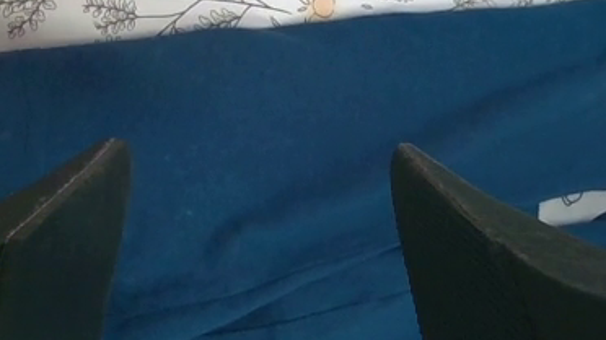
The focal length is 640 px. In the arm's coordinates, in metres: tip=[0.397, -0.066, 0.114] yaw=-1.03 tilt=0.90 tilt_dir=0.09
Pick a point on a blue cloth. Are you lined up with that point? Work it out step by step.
Blue cloth: at (403, 122)
Going straight down, the gripper lands at: (139, 107)
Gap right in the picture ≈ 0.118 m
Gap up in the picture ≈ -0.014 m
Picture right, in the arm's axes = (cos(yaw), sin(yaw)) = (cos(-1.03), sin(-1.03)) = (0.515, -0.857)
Picture up, in the arm's axes = (-sin(yaw), cos(yaw)) = (0.857, 0.515)
Move = gap right * picture right + gap up * picture up = 0.118 * (0.515, -0.857) + (-0.014) * (0.857, 0.515) = (0.049, -0.108) m
Target = tip + move = (0.397, -0.066) + (0.049, -0.108) = (0.446, -0.174) m
Length of the move = sqrt(0.049^2 + (-0.108)^2) = 0.119 m
Lined up (within 0.02 m)? 0.119 >= 0.02, so no
